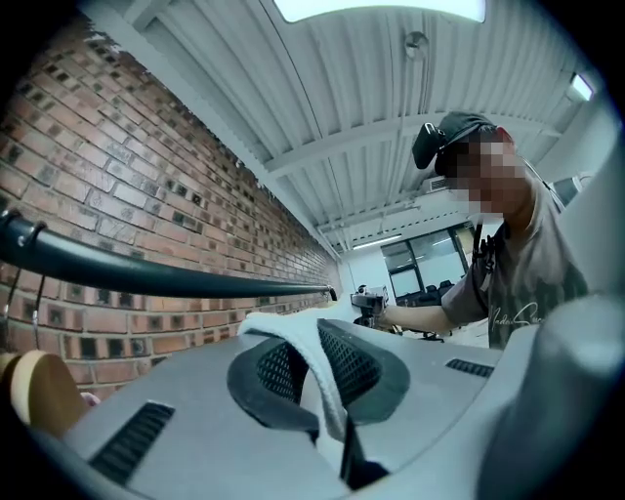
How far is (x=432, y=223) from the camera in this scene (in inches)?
147.83

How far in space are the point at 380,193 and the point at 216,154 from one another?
241.1 centimetres

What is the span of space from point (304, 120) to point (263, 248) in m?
1.20

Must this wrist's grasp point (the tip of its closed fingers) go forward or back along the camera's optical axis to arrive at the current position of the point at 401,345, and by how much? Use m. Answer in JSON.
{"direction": "back", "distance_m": 0.052}

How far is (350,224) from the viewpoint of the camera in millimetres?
2676

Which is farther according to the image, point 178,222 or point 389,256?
point 389,256

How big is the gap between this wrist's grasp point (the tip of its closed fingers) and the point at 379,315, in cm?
38.9

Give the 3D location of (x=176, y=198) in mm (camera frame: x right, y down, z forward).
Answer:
(-510, -191, 430)

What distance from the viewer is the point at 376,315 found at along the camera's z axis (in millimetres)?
407

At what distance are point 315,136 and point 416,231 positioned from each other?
4.14 meters

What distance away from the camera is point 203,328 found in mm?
423

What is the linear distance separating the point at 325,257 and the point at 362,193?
1.40 metres

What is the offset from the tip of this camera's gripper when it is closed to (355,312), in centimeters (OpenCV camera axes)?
(11.8, 12.3, 27.6)

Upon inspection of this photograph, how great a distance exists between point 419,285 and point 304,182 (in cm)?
419.3

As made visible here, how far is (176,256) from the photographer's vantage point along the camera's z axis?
15.87 inches

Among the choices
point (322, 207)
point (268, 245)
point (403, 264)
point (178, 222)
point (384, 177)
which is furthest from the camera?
point (403, 264)

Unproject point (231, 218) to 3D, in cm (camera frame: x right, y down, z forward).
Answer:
(-42.0, -16.4, 72.6)

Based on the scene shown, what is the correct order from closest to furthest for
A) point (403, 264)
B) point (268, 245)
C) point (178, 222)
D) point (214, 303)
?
point (178, 222)
point (214, 303)
point (268, 245)
point (403, 264)

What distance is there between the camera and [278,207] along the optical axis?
1367mm

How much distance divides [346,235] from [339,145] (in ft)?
7.15

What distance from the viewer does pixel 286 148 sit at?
1347mm

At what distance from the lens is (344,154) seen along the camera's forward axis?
4.967ft

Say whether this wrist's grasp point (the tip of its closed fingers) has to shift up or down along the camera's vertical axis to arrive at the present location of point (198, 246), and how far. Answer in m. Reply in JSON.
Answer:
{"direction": "up", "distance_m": 0.063}

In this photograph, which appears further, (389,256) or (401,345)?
(389,256)

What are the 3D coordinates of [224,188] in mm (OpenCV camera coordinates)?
(-469, -326, 703)

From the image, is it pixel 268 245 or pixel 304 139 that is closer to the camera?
pixel 268 245

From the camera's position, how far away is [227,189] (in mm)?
723
